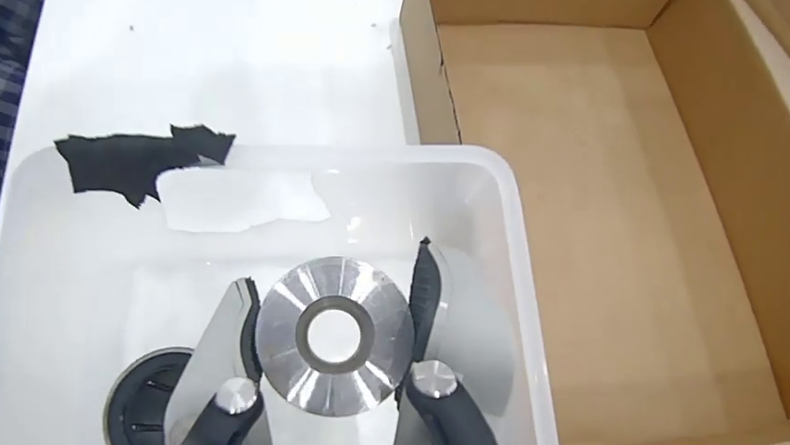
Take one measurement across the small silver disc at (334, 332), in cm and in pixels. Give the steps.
Physical size: about 3.9 cm
Edge pixels: (334, 257), (334, 415)
Size in pixels = 415 - 257 = 158 px
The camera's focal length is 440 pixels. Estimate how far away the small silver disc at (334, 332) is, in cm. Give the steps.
Depth = focal length * physical size / size in pixels = 440 * 3.9 / 158 = 10.9 cm
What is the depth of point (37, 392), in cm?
18.1
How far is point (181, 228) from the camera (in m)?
0.221
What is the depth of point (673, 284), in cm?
26.9
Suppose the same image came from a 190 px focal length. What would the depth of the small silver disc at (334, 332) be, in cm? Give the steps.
Depth = focal length * physical size / size in pixels = 190 * 3.9 / 158 = 4.7 cm
